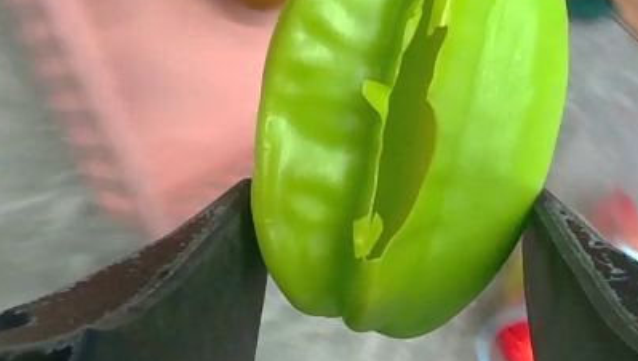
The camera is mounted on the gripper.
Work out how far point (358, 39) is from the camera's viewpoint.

Close to 4.4 inches.

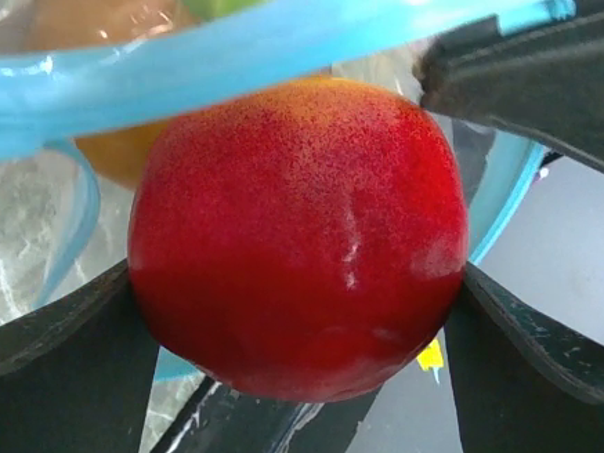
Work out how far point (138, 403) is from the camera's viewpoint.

Close to 4.8 inches.

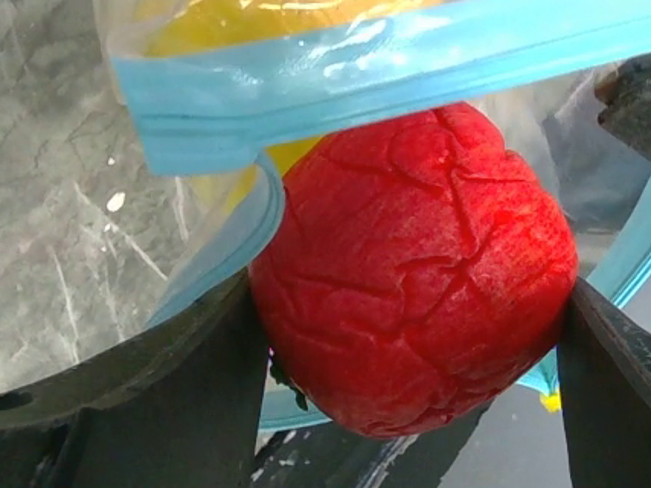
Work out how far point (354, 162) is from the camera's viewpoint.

Close to 4.8 inches.

